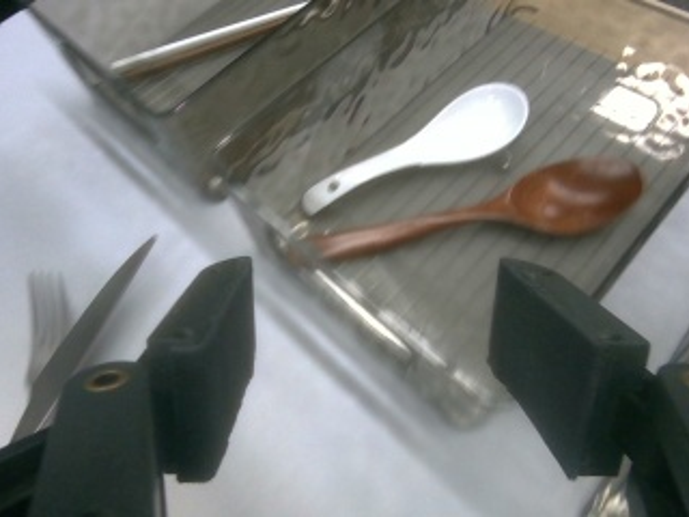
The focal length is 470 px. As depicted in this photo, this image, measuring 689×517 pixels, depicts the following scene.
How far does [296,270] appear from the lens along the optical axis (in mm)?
228

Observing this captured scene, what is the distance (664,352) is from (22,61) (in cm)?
46.5

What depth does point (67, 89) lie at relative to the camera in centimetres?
33.6

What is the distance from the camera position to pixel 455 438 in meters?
0.209

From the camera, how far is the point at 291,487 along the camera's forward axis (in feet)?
0.676

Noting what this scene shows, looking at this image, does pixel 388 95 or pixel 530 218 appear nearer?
pixel 530 218

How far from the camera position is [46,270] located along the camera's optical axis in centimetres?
26.9

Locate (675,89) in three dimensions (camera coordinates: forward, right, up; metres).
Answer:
(0.282, 0.196, 0.100)

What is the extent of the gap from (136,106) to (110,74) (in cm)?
2.4

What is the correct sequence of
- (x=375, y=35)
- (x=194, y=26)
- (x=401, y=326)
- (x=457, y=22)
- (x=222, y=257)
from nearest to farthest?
1. (x=401, y=326)
2. (x=222, y=257)
3. (x=375, y=35)
4. (x=457, y=22)
5. (x=194, y=26)

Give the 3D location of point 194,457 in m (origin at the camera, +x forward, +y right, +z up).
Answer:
(0.071, -0.023, -0.031)

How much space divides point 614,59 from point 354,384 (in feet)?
0.845

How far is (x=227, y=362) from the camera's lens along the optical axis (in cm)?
8.0

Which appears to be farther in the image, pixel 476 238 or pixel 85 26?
pixel 85 26

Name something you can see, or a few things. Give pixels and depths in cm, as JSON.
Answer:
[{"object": "wooden spoon", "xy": [524, 205], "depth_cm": 23.7}, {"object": "white spoon", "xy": [436, 141], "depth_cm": 26.1}]

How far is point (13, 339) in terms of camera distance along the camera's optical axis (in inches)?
9.88

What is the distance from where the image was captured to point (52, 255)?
0.897ft

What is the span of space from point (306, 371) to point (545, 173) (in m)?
0.157
